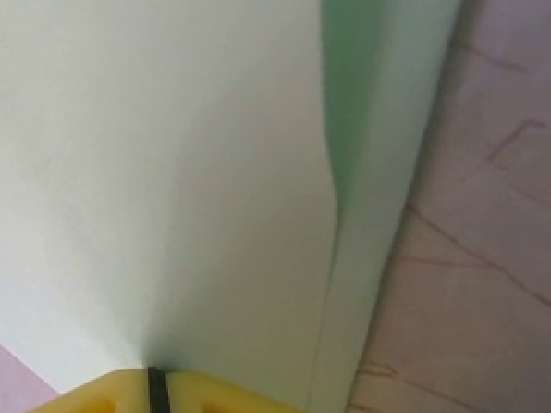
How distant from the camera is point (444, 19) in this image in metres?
0.051

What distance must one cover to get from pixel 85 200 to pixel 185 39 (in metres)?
0.030

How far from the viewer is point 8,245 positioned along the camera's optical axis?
0.338 feet

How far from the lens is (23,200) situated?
3.72 inches

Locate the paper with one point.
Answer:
[108, 97]

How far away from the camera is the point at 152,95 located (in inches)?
2.78

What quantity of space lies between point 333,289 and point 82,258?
3.8 cm

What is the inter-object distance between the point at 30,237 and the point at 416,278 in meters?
0.057

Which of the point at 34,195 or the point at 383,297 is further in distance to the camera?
the point at 34,195

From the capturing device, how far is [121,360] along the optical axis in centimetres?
10.0

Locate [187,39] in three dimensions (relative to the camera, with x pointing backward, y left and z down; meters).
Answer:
(-0.064, 0.008, -0.015)

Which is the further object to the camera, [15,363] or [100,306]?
[15,363]

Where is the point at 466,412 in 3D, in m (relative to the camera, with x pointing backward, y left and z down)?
(-0.068, -0.016, 0.018)

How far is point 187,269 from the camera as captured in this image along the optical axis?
0.081 meters

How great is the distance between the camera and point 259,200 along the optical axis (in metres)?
0.070

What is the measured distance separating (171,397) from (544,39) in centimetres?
5.5

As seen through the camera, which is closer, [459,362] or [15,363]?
[459,362]

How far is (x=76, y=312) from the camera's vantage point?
100 millimetres
